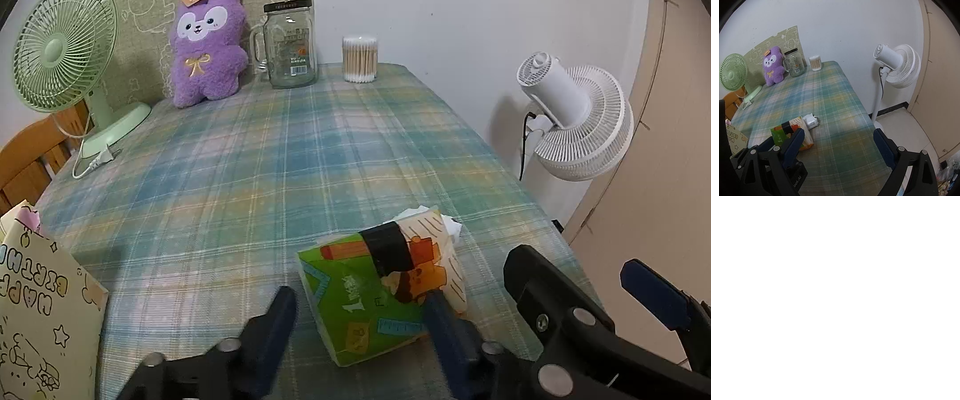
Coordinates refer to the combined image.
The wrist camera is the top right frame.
Input: Work out how far the white fan at x=898, y=64 is from the camera's viewpoint.
Output: 39.8 centimetres
Input: I want to know how far point x=828, y=162 is from the camera.
Output: 12.8 centimetres
Input: which is deeper point x=854, y=104 or the plaid worktop at x=833, y=96
Output: the plaid worktop at x=833, y=96
Input: Camera-to-point x=785, y=156 range?
Output: 6.1 centimetres
Input: Find the depth of point x=879, y=133.
Output: 9.4 centimetres
Input: Which one is less deep in the scene, point x=844, y=66 or point x=845, y=178?
Output: point x=845, y=178
Input: Point x=901, y=90 — depth?
Output: 85.0 centimetres
